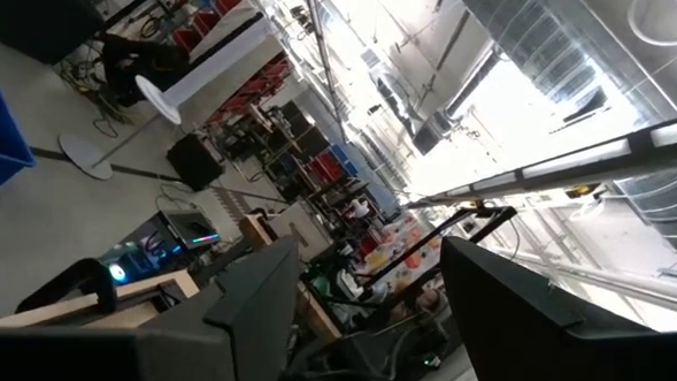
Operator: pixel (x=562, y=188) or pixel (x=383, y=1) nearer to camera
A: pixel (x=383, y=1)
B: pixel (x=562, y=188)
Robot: B: pixel (x=562, y=188)
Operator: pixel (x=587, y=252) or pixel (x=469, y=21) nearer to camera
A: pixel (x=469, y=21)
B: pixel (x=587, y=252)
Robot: A: pixel (x=469, y=21)
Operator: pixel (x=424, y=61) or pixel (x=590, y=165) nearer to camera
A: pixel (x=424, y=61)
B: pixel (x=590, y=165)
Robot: B: pixel (x=590, y=165)
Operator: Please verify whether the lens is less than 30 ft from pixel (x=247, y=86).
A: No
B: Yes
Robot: B: Yes
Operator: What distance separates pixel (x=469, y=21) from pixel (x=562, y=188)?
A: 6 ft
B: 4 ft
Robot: A: 6 ft
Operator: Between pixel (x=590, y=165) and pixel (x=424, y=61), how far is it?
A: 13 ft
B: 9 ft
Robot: B: 9 ft
